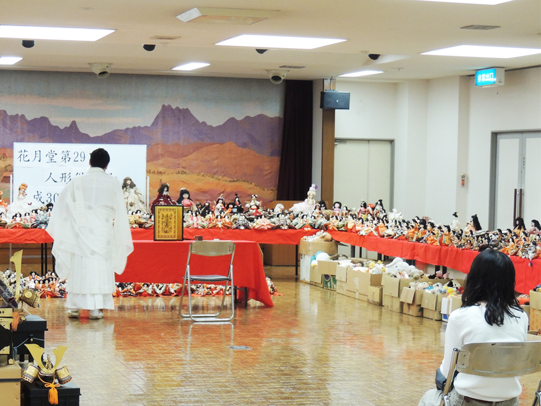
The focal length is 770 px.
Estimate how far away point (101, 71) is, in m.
12.38
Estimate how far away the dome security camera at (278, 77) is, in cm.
1290.6
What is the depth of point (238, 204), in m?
11.29
